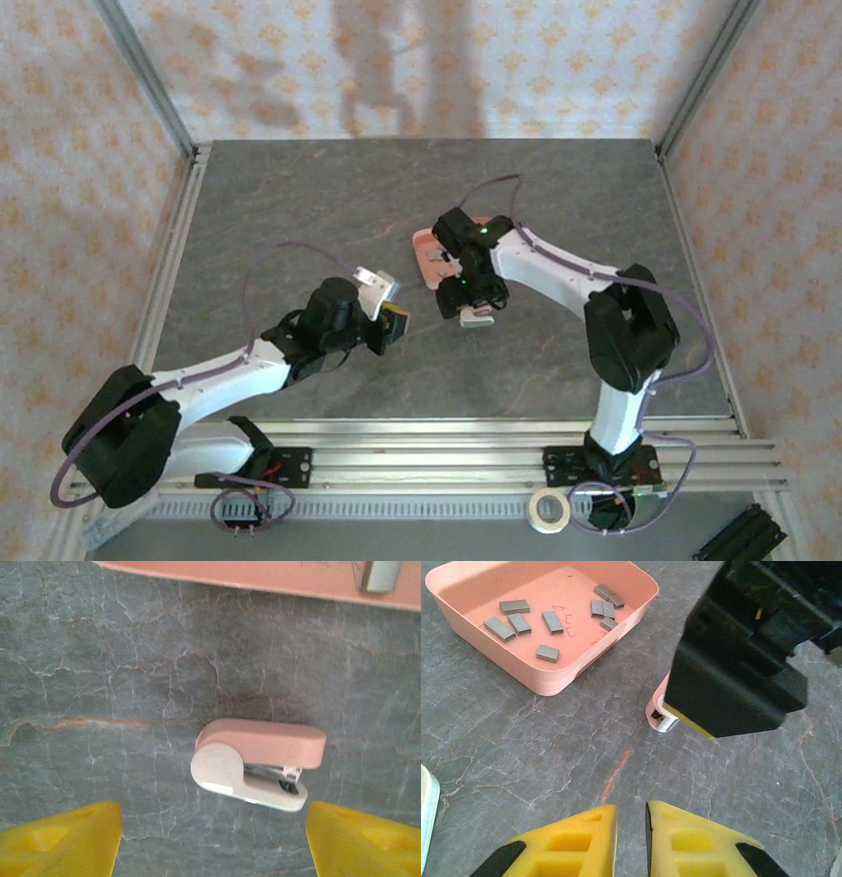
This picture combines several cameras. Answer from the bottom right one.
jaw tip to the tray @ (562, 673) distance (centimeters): 13.0
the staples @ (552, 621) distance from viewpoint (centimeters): 25.5
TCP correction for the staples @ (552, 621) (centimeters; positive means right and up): (-8.0, 4.8)
